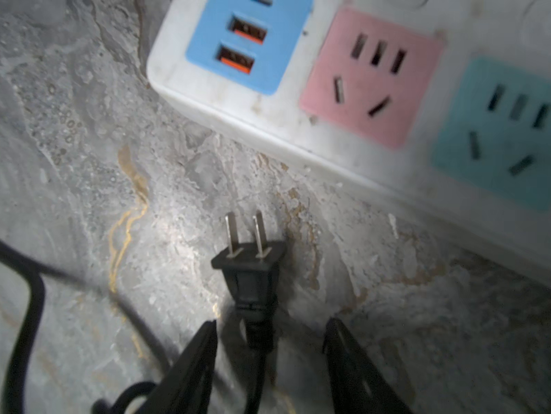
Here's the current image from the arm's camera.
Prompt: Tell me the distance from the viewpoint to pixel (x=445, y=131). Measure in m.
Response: 0.069 metres

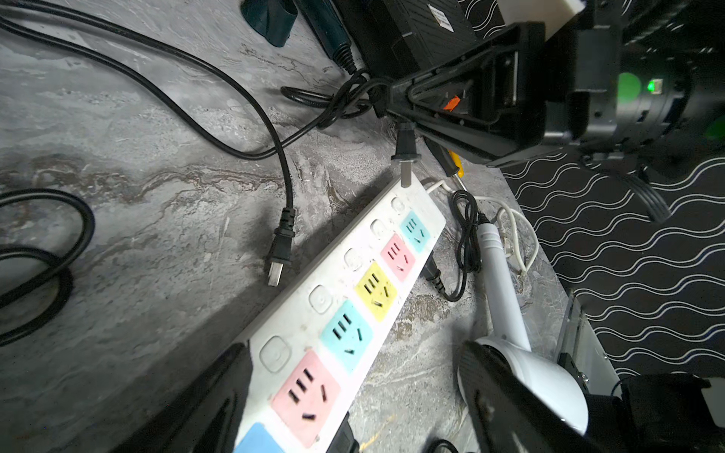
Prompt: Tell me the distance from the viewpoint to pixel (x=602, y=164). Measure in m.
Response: 0.160 metres

